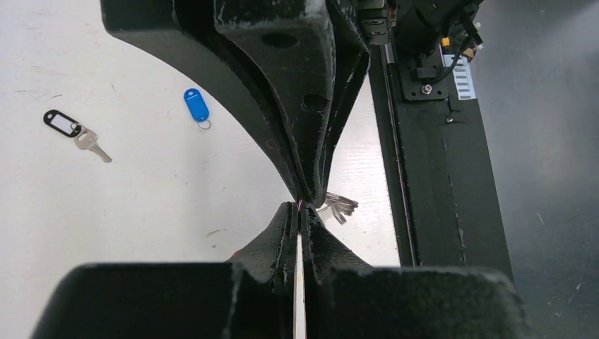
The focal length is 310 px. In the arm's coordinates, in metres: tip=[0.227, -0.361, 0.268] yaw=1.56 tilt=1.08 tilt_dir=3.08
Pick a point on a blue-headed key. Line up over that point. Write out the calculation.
Blue-headed key: at (196, 104)
Where the gripper would land: (283, 225)
Offset right in the picture ≈ -0.116 m
Offset up in the picture ≈ 0.155 m
Picture right, in the arm's axes = (cos(yaw), sin(yaw)) = (cos(1.56), sin(1.56)) = (0.011, 1.000)
Picture up, in the arm's axes = (-sin(yaw), cos(yaw)) = (-1.000, 0.011)
Move = offset right * picture right + offset up * picture up = -0.116 * (0.011, 1.000) + 0.155 * (-1.000, 0.011) = (-0.156, -0.114) m
Target = tip + move = (0.227, -0.361) + (-0.156, -0.114) = (0.071, -0.475) m
Length of the move = sqrt((-0.156)^2 + (-0.114)^2) = 0.193 m
Lined up to begin with (within 0.02 m)? 0.193 >= 0.02, so no
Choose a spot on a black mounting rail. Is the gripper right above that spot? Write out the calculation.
Black mounting rail: at (438, 141)
Where the gripper would land: (283, 225)
Offset right in the picture ≈ 0.217 m
Offset up in the picture ≈ 0.119 m
Picture right, in the arm's axes = (cos(yaw), sin(yaw)) = (cos(1.56), sin(1.56)) = (0.011, 1.000)
Picture up, in the arm's axes = (-sin(yaw), cos(yaw)) = (-1.000, 0.011)
Move = offset right * picture right + offset up * picture up = 0.217 * (0.011, 1.000) + 0.119 * (-1.000, 0.011) = (-0.117, 0.218) m
Target = tip + move = (0.227, -0.361) + (-0.117, 0.218) = (0.110, -0.143) m
Length of the move = sqrt((-0.117)^2 + 0.218^2) = 0.247 m
Lined up (within 0.02 m)? 0.247 >= 0.02, so no
